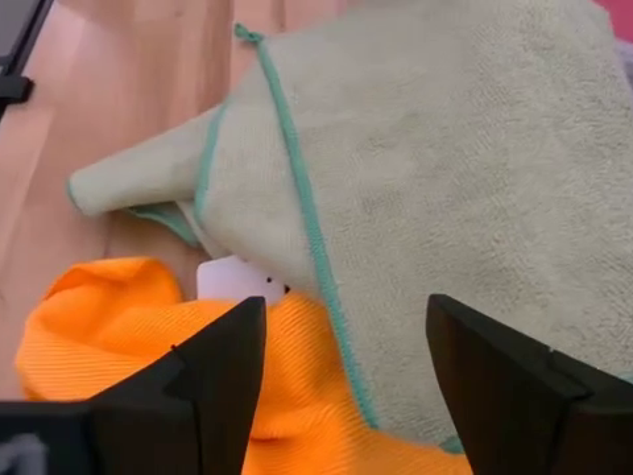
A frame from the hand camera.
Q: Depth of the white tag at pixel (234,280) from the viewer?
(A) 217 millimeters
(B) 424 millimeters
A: A
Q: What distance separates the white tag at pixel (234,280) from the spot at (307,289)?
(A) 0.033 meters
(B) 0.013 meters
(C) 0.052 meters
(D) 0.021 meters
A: C
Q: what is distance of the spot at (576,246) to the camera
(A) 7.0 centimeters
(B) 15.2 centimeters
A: B
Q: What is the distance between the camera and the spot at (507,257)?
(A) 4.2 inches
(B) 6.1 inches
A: B
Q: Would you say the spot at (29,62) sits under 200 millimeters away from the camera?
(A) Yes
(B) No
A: B
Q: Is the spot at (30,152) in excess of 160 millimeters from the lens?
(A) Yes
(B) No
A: A
